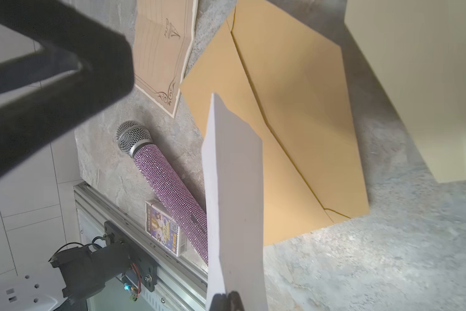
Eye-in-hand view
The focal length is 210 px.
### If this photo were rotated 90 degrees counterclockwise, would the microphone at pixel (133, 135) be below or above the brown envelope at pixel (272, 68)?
below

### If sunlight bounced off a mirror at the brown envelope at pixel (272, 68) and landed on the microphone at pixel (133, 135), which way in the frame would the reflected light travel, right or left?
left

